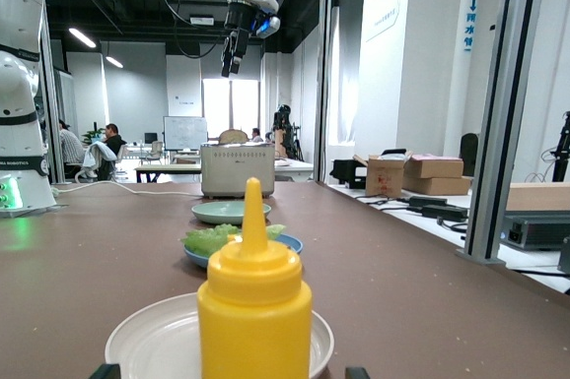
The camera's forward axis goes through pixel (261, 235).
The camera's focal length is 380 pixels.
Locate the yellow mustard bottle relative to the gripper fingertips. Express the answer as x, y, z in cm on the camera axes x right, y down, z forward.
Answer: (0.8, -3.7, -2.6)
